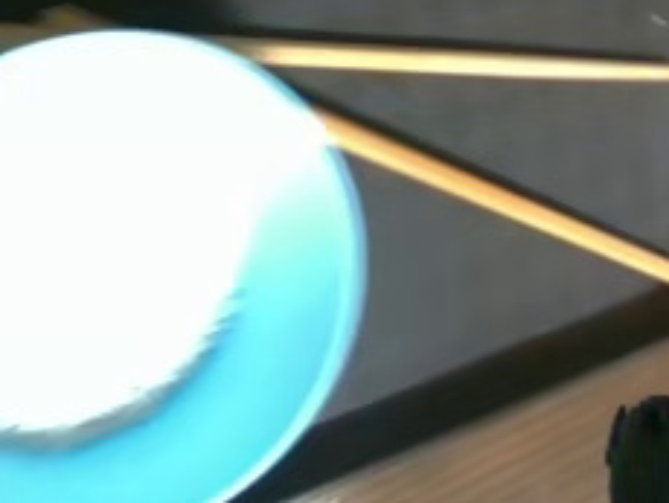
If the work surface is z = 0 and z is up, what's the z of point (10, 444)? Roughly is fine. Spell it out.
Fifteen millimetres.
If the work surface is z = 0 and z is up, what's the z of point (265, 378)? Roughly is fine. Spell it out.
Thirty-three millimetres.
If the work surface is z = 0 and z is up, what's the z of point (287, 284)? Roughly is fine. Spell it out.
Twenty-eight millimetres.
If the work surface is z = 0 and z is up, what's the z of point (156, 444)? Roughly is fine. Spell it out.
Twenty-three millimetres.
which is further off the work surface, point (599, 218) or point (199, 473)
Point (199, 473).
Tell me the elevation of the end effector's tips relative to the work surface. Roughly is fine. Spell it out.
One hundred sixty-five millimetres.
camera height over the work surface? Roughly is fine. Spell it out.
Two hundred forty-six millimetres.
